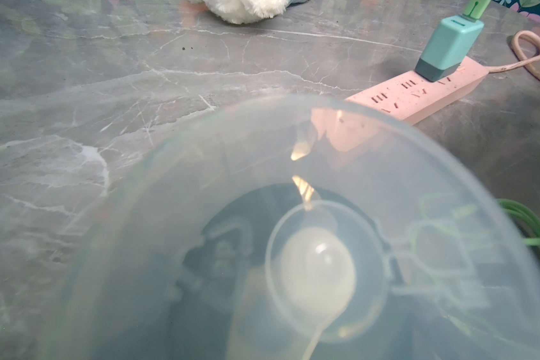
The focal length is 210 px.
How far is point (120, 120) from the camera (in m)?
0.191
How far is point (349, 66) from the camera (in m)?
0.273
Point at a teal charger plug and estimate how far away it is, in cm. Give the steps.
Position in the image: (457, 33)
Edges: (431, 36), (464, 56)
Span in pixels = √((464 - 431)² + (56 - 36)²) = 39 px
Physical span ≈ 3.7 cm
Depth = focal length · physical span / span in pixels = 210 · 3.7 / 39 = 19.9 cm
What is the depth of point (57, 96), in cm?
19.9
